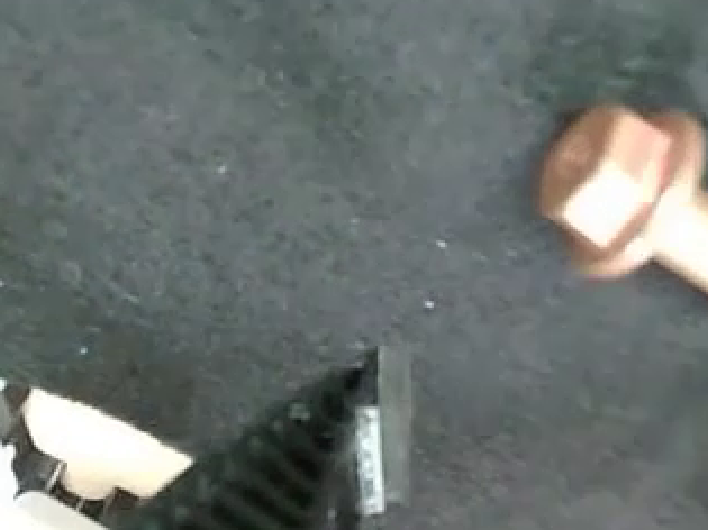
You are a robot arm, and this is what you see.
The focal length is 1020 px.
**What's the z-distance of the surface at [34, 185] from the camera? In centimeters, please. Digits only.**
15.4

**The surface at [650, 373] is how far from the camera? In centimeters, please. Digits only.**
14.2

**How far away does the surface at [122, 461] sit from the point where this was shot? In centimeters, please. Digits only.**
18.5

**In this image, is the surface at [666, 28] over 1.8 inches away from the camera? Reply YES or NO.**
YES

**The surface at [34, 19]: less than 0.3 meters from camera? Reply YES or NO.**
YES

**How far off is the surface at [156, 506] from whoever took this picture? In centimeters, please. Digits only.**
10.1

